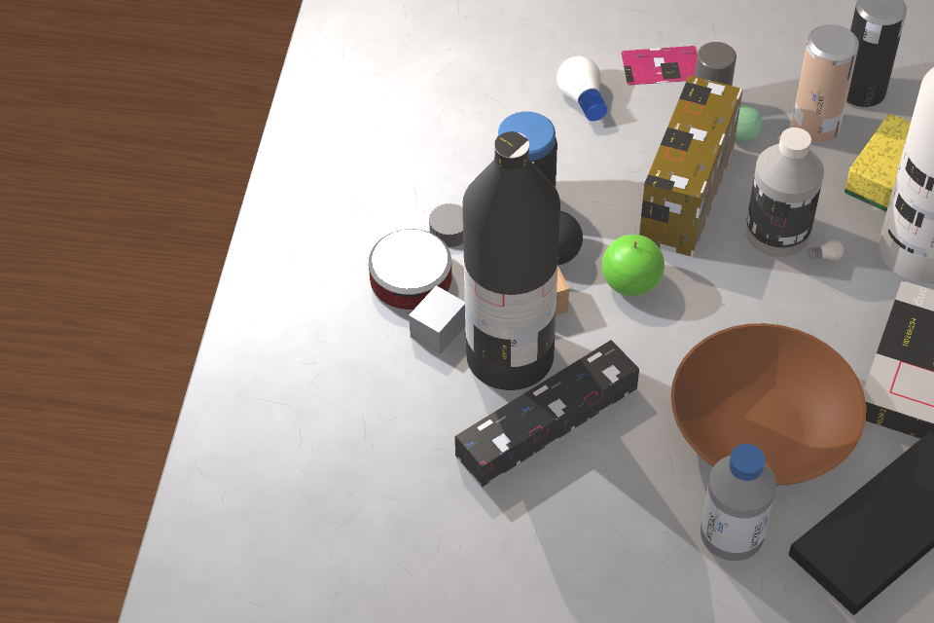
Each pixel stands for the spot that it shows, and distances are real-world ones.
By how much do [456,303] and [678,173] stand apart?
260 mm

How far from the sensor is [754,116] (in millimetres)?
1919

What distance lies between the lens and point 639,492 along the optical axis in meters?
1.68

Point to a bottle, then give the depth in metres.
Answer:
[511, 268], 1.598 metres

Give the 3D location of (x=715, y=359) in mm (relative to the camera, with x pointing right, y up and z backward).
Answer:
(243, -47, -1739)

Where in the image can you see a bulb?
[827,251]

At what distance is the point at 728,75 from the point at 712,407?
0.39 m

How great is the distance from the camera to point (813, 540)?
1.62 metres

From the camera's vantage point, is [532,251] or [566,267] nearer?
[532,251]

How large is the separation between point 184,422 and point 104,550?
104.7 centimetres

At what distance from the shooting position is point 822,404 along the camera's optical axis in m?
1.72

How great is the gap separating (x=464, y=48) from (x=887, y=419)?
664mm

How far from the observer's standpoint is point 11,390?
9.493ft

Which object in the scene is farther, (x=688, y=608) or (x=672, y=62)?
(x=672, y=62)

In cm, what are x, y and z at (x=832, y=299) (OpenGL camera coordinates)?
(37.4, 1.2, -181.5)

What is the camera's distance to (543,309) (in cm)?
166.6

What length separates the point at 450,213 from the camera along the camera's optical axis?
1.86 metres

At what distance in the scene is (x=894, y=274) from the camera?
6.015 ft
